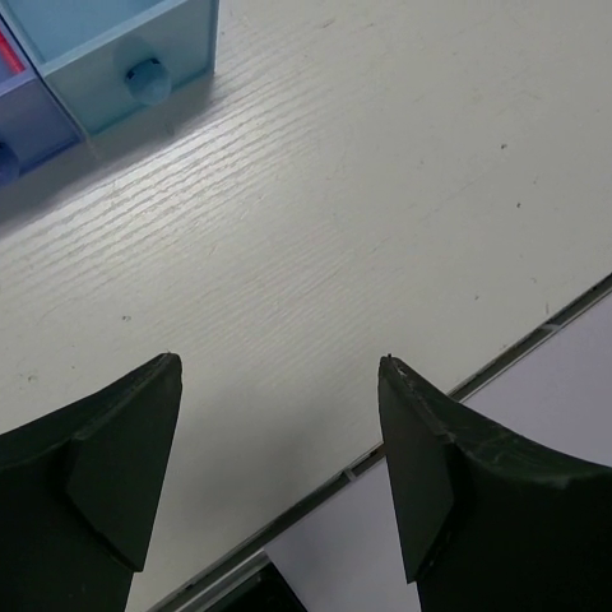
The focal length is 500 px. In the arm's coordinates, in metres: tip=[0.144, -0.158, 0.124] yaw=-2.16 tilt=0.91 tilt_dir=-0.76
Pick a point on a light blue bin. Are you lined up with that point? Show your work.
Light blue bin: pixel (120, 77)
Going straight down, the gripper lands at: (240, 343)
Error right in the picture ~ -0.056 m
Error up in the picture ~ 0.116 m
Picture right, in the arm's axes = (cos(yaw), sin(yaw)) = (cos(-2.16), sin(-2.16)) = (-0.556, -0.831)
Picture up, in the arm's axes = (-sin(yaw), cos(yaw)) = (0.831, -0.556)
Move = error right * picture right + error up * picture up = -0.056 * (-0.556, -0.831) + 0.116 * (0.831, -0.556) = (0.128, -0.018) m
Goal = tip + move = (0.144, -0.158) + (0.128, -0.018) = (0.272, -0.176) m
Length of the move = sqrt(0.128**2 + (-0.018)**2) = 0.129 m
Lined up (within 0.02 m)? 0.129 >= 0.02, so no
